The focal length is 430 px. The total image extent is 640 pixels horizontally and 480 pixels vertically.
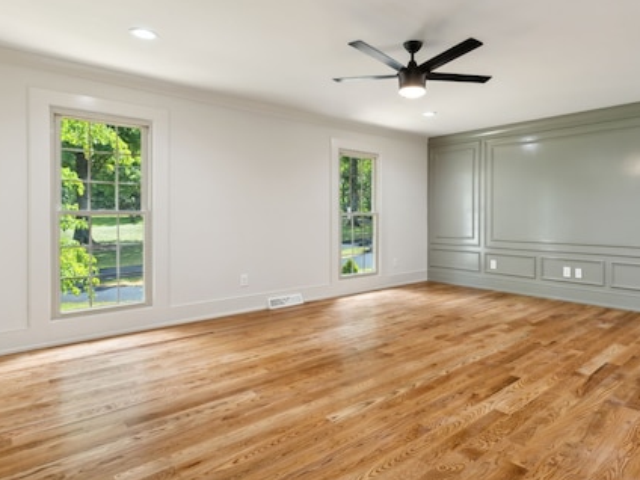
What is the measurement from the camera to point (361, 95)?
4588mm

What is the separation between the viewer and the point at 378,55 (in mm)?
2756

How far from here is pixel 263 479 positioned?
1957 mm

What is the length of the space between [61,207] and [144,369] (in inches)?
69.1

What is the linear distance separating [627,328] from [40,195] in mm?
5513

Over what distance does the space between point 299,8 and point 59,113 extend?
8.47ft

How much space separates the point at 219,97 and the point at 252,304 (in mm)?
2362

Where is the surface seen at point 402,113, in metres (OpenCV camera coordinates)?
(1.08, -1.63, 5.36)

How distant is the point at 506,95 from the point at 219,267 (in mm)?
3686

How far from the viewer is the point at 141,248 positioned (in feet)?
15.1

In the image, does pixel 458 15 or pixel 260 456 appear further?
pixel 458 15

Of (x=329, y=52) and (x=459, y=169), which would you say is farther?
(x=459, y=169)

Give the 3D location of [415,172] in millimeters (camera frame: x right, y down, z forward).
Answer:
(1591, -1108, 6831)

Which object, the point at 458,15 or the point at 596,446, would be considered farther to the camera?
the point at 458,15

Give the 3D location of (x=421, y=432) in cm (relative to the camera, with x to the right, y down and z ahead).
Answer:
(54, 100, 224)

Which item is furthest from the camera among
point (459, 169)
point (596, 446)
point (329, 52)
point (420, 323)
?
point (459, 169)

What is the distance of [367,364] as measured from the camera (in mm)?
3282

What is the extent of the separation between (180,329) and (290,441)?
8.46ft

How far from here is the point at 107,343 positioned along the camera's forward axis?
13.7 feet

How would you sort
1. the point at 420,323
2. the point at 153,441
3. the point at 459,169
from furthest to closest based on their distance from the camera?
the point at 459,169, the point at 420,323, the point at 153,441

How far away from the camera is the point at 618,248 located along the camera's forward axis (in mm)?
4728

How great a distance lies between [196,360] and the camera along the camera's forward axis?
358 cm

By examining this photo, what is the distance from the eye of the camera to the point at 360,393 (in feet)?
9.13
